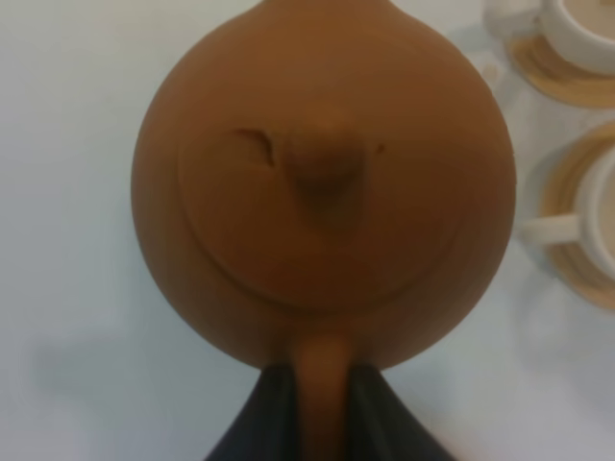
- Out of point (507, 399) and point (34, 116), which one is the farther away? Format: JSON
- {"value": "point (34, 116)"}
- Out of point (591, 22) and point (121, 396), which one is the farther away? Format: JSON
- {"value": "point (121, 396)"}
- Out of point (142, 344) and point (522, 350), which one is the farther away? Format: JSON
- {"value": "point (142, 344)"}
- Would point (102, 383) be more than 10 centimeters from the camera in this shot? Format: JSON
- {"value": true}
